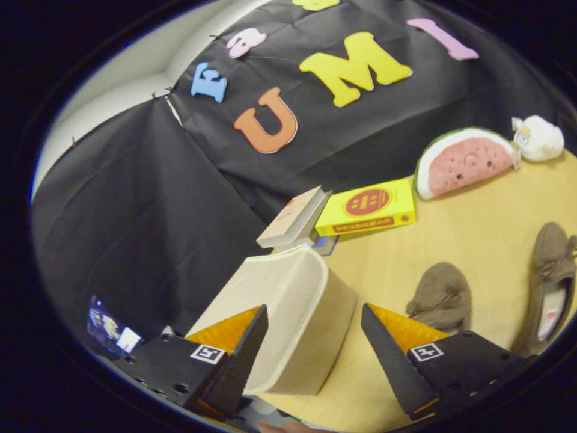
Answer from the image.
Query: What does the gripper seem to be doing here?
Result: It seems to be reaching toward items on a table with its jaws open, perhaps to move or tidy them.
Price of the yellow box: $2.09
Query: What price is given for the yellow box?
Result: $2.09
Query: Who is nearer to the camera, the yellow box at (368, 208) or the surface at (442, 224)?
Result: the surface at (442, 224)
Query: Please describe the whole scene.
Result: An open two-jaw gripper is over a light wood table with a cream fabric bin, books, a yellow box, a pair of brown shoes and some plush toys. Black cloth hangs behind the table, with colorful letters attached to it. The picture has the rounded look of a wide-angle lens.
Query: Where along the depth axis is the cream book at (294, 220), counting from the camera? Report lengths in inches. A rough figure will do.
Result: around 22 inches
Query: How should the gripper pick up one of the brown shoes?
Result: Gently, by the edge of its opening.
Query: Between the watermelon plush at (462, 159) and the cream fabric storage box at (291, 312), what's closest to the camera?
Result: the cream fabric storage box
